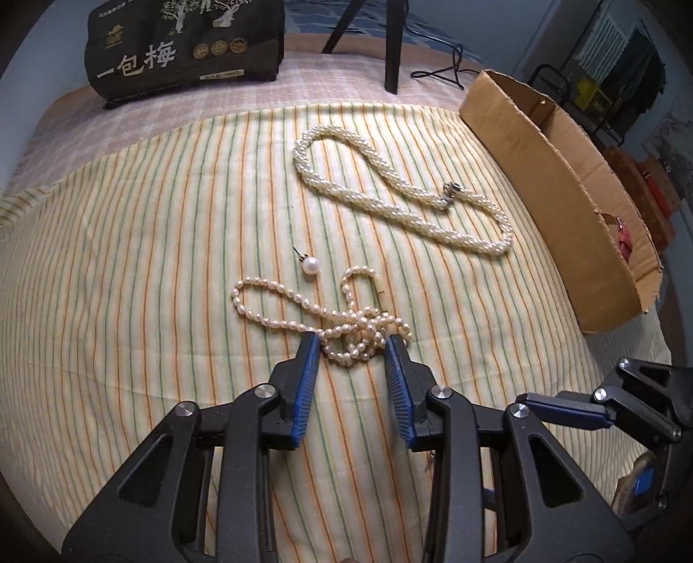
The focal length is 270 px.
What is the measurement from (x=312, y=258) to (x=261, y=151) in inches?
3.62

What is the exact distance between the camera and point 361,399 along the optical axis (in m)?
0.113

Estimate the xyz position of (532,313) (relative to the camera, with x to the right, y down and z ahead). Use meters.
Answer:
(0.125, 0.027, 0.146)

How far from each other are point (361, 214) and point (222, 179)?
9.0 cm

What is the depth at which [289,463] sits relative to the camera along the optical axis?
9.5cm

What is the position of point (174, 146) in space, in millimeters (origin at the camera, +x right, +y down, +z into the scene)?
(-130, -96, 154)

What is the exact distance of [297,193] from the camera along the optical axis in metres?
0.154

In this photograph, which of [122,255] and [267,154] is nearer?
[122,255]

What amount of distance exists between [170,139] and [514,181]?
0.290m

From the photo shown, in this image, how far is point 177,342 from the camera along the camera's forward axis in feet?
0.351

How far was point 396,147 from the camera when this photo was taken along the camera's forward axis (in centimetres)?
18.5

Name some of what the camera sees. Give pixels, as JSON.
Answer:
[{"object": "tangled thin strand", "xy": [347, 329]}]

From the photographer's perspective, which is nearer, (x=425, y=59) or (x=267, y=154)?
(x=267, y=154)

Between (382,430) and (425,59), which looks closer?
(382,430)

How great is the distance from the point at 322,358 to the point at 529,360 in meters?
0.130

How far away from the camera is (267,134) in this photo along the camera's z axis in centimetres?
17.0

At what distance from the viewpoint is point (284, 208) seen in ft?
0.485

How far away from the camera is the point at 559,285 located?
0.536 feet
